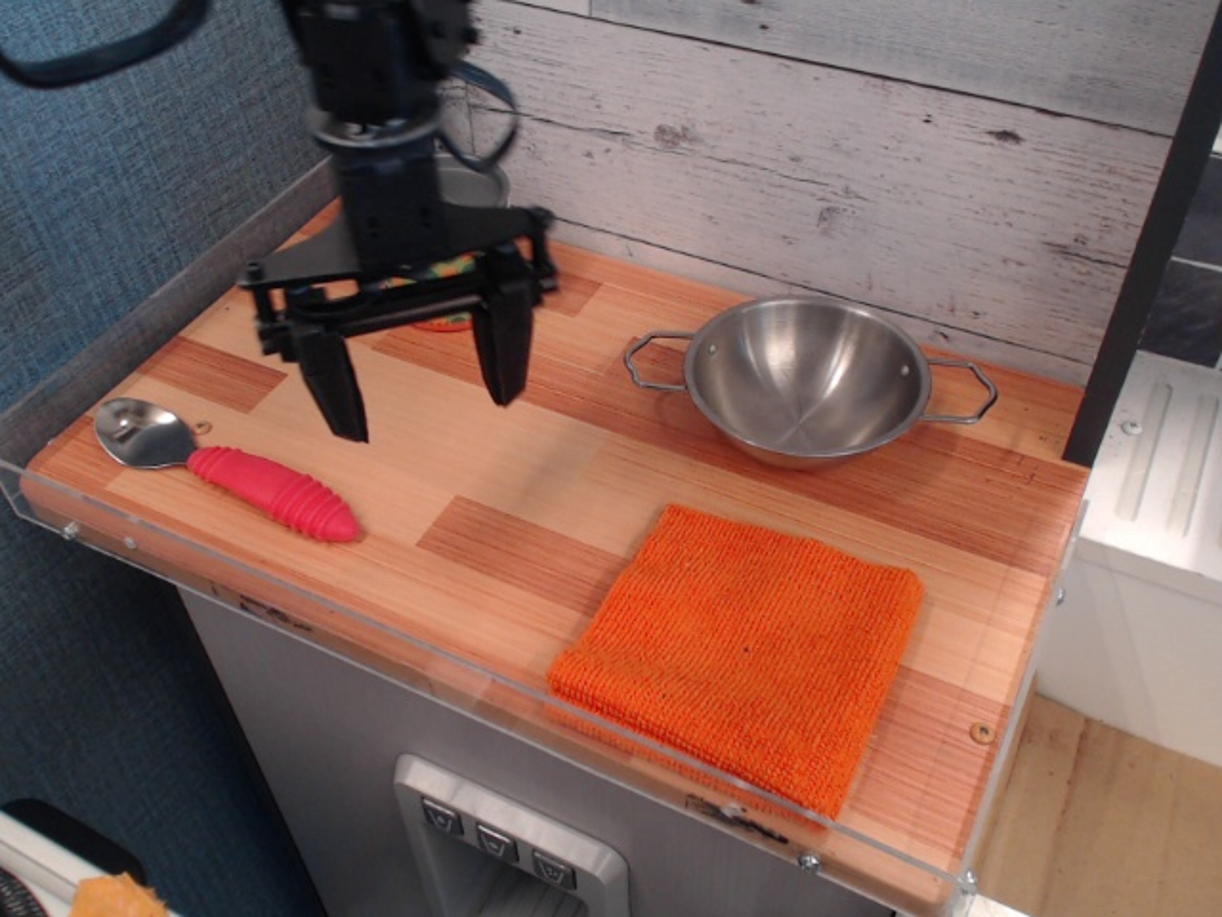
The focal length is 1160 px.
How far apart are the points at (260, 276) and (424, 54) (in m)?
0.086
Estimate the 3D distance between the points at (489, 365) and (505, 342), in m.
0.026
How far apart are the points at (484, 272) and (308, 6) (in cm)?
10.5
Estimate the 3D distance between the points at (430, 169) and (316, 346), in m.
0.069
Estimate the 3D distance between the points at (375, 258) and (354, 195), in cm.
2.3
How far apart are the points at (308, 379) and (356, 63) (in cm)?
10.5
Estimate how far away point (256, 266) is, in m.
0.365
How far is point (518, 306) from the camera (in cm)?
38.6
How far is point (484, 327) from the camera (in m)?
0.410
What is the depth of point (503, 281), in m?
0.382
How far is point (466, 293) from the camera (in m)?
0.388
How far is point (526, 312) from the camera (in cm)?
38.9
